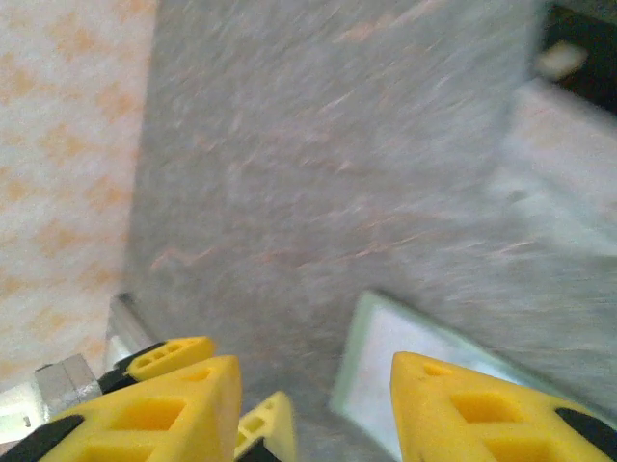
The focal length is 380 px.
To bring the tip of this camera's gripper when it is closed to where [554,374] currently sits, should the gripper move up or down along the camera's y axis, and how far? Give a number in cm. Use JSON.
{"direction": "down", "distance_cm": 4.3}

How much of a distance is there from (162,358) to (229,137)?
0.23 meters

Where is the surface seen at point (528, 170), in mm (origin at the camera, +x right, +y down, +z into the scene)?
(118, -31, 205)

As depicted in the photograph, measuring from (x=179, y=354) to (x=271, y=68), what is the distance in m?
0.26

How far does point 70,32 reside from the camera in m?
0.49

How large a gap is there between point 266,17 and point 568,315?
342 millimetres

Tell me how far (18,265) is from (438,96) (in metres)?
0.60

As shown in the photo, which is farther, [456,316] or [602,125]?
[456,316]

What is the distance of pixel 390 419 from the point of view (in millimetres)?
263

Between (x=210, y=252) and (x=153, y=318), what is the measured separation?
0.613ft

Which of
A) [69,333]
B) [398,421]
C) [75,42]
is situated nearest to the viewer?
[398,421]

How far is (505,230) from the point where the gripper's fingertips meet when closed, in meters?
0.17

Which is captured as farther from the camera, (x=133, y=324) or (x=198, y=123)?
(x=133, y=324)

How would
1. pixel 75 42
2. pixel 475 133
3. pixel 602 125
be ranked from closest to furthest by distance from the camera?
pixel 602 125, pixel 475 133, pixel 75 42

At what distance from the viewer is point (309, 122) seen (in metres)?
0.32

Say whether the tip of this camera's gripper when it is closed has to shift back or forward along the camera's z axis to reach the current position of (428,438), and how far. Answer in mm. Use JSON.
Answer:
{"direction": "back", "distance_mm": 28}

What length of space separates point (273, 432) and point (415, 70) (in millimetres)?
240

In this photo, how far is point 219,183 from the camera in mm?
416

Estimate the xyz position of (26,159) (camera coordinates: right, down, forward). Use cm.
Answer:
(-38.5, -9.3, 50.3)

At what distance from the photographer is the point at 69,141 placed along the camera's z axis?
53.0 cm

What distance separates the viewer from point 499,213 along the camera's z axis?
215 mm

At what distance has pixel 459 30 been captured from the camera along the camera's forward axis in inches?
9.03

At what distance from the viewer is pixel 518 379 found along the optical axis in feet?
0.68

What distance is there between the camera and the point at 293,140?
333mm

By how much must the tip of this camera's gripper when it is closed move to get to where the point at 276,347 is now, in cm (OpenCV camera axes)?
(-3.4, 7.8, 26.1)

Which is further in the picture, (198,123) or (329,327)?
(198,123)

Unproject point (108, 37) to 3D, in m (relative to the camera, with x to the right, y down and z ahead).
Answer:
(-0.284, -0.266, 0.519)
